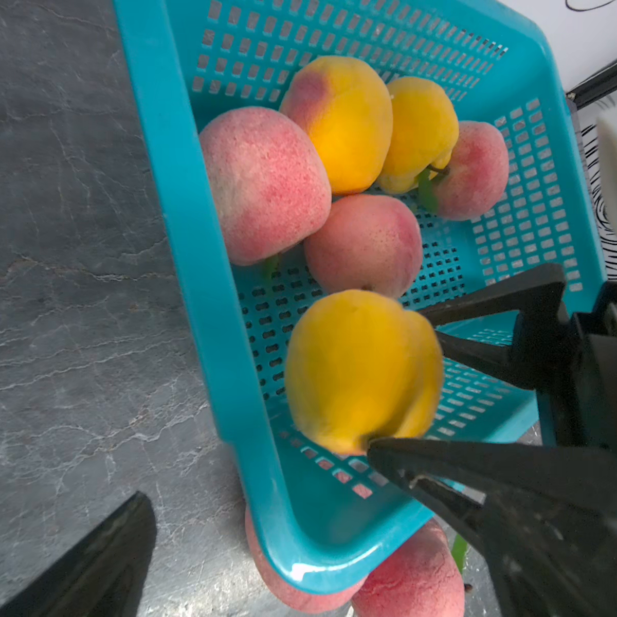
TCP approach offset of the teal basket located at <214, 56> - 0.175 m
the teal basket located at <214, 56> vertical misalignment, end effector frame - 0.121 m up
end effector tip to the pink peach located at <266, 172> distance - 0.127 m
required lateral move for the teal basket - left
